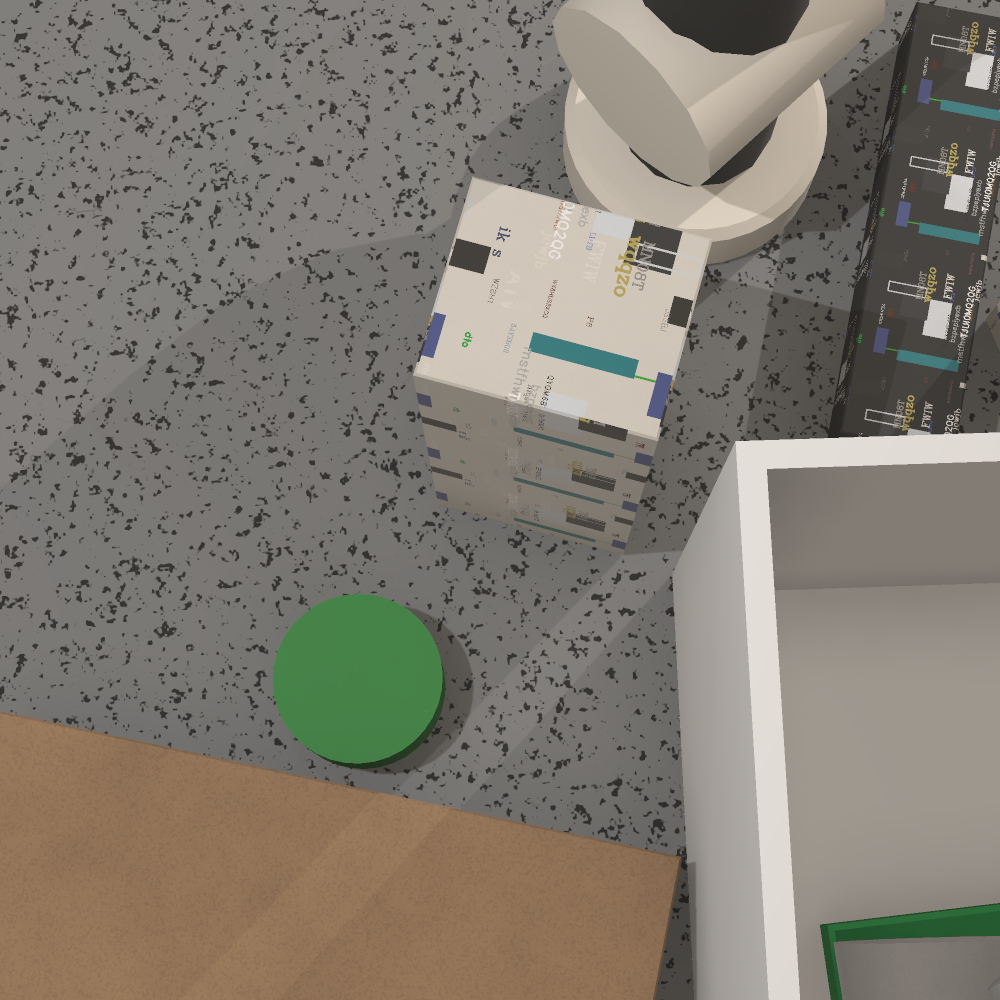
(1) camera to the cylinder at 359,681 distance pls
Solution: 71.2 cm
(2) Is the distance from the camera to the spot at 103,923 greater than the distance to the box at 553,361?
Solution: Yes
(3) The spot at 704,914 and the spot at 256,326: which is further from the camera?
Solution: The spot at 256,326
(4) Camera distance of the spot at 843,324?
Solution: 76.9 cm
